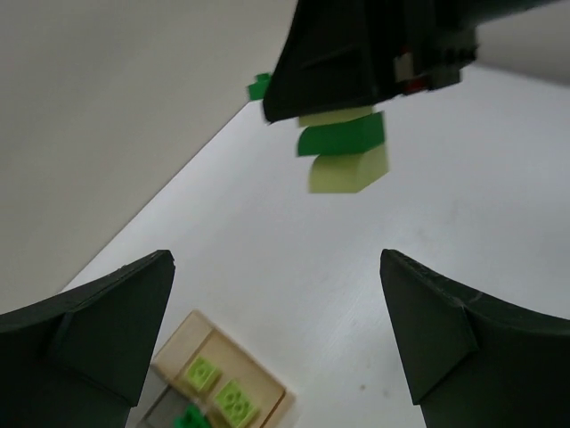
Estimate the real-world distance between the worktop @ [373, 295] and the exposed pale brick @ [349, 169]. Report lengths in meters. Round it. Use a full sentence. The direct distance between the worktop @ [373, 295] and the exposed pale brick @ [349, 169] works out to 0.31 meters.
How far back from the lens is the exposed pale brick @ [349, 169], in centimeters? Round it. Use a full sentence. The exposed pale brick @ [349, 169] has a depth from the camera of 20 centimeters.
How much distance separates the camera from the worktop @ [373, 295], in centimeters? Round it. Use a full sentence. From the viewpoint of this photo, the worktop @ [373, 295] is 46 centimeters away.
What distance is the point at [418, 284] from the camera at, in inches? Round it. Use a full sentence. In camera coordinates, the point at [418, 284] has a depth of 4 inches.
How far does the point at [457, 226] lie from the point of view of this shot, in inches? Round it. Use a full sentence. Seen from the camera, the point at [457, 226] lies at a depth of 19 inches.
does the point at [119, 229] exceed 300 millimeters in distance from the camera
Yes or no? Yes
